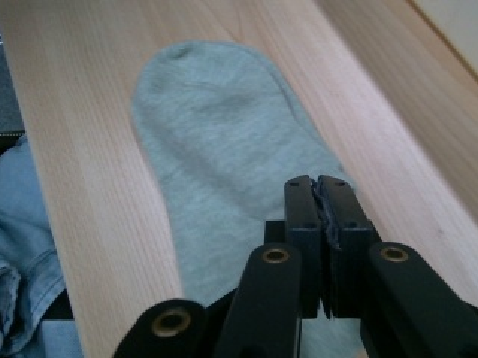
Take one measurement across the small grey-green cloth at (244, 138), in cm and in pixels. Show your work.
Real span ≈ 7.9 cm
Edge pixels: (163, 192), (299, 103)
Span in pixels = √((299 − 163)² + (192 − 103)²) = 163 px
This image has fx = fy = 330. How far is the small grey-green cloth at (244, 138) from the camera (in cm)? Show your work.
Distance = focal length × real span ÷ span in pixels = 330 × 7.9 ÷ 163 = 16.0 cm
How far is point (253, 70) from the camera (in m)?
0.169
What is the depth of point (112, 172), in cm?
16.0
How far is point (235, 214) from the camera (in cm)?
14.6
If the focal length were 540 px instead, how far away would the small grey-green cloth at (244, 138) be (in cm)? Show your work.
Distance = focal length × real span ÷ span in pixels = 540 × 7.9 ÷ 163 = 26.2 cm
